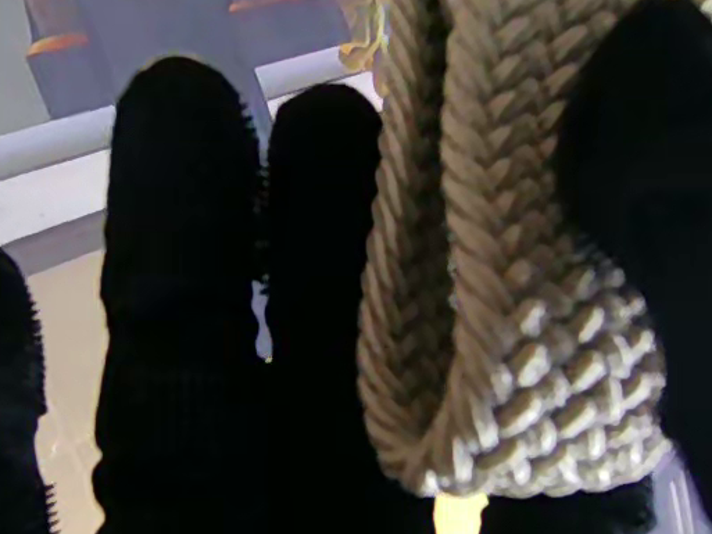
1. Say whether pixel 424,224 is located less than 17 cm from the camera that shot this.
Yes
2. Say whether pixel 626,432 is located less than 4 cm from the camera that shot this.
No
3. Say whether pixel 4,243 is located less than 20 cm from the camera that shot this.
No
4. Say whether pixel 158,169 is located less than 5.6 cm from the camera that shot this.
No
